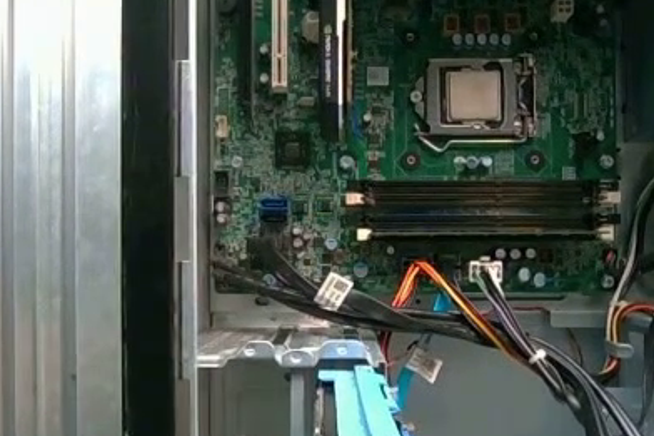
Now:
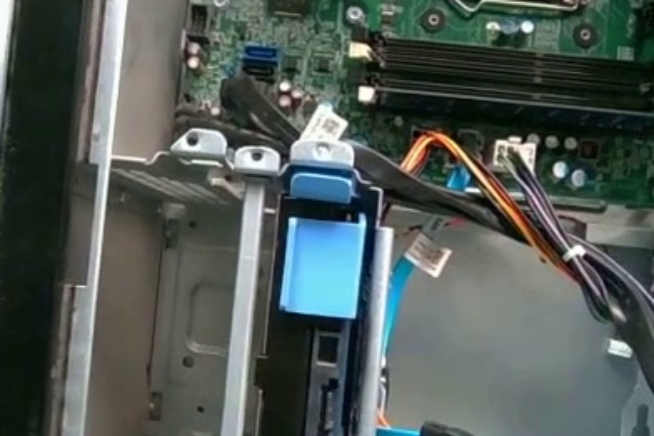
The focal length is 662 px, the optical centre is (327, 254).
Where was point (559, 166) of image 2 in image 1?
[523, 271]
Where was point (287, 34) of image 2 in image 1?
[293, 183]
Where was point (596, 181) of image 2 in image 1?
[554, 278]
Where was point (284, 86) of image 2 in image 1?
[296, 229]
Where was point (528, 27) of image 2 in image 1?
[487, 161]
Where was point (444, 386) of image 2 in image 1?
out of view
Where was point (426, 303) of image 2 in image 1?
[427, 385]
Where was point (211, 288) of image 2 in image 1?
[252, 392]
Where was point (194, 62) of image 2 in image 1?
[221, 218]
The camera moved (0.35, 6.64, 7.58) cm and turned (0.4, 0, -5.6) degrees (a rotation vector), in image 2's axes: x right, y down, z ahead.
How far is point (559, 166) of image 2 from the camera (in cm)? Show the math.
Match in image 1: (523, 271)
Lens distortion: small
Without the rotation = (523, 271) rotated by (-0.4, 0, 5.6) degrees = (520, 295)
Shift in y = 295 - 166 = 129 px
Pixels from centre = 295 - 254 = 41 px
Depth = (focal length * move down - pixels from centre * move ahead) / shift = (662 * 6.64 - 41 * 7.58) / 129 = (4395.68 - 310.78) / 129 = 4084.9 / 129 = 31.7 cm
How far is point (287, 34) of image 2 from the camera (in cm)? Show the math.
Match in image 1: (293, 183)
Lens distortion: small
Without the rotation = (293, 183) rotated by (-0.4, 0, 5.6) degrees = (300, 185)
Shift in y = 185 - 34 = 151 px
Pixels from centre = 185 - 254 = -69 px
Depth = (focal length * move down - pixels from centre * move ahead) / shift = (662 * 6.64 - (-69) * 7.58) / 151 = (4395.68 - (-523.02)) / 151 = 4918.7 / 151 = 32.6 cm
